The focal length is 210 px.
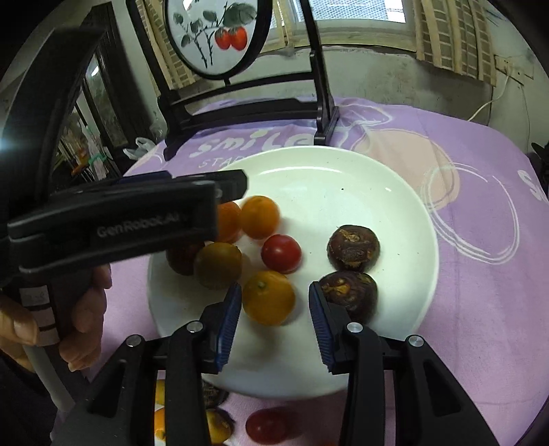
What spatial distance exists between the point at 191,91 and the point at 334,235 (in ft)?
4.16

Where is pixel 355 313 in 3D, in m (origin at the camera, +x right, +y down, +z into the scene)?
(0.048, 0.047, 0.114)

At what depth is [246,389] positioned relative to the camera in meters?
0.09

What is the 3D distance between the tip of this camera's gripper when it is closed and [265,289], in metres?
0.008

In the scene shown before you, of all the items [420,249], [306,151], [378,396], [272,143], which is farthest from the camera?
[272,143]

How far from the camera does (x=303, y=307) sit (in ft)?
0.49

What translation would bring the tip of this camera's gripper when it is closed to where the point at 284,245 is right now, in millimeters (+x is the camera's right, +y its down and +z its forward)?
(5, -28, 29)

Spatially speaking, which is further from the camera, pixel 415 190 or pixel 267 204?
pixel 415 190

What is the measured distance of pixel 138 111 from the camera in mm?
1075

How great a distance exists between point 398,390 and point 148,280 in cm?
19.0

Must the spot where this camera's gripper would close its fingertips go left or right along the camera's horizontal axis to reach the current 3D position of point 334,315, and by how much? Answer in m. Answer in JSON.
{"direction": "right", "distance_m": 0.024}

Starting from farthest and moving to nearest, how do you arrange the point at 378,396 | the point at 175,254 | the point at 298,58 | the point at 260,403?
the point at 298,58, the point at 175,254, the point at 260,403, the point at 378,396

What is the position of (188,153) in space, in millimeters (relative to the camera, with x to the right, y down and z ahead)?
(-175, -161, 377)

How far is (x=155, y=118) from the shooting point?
3.903ft

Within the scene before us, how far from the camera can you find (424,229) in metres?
0.14

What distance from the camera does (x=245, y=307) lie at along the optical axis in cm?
13.6

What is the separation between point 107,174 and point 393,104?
204.8 centimetres

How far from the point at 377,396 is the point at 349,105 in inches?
17.64

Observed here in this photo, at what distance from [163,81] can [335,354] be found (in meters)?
0.53

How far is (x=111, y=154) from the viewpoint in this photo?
4.279 feet

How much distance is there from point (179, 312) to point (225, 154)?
25.4 cm

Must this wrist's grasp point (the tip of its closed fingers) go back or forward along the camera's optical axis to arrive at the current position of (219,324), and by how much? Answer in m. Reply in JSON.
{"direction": "back", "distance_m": 0.051}

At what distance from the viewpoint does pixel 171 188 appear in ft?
0.20

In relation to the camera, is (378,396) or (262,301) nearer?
(378,396)

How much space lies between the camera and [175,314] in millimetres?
151

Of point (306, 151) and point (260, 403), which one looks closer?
point (260, 403)

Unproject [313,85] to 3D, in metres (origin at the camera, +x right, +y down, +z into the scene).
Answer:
(0.167, -0.661, 0.760)
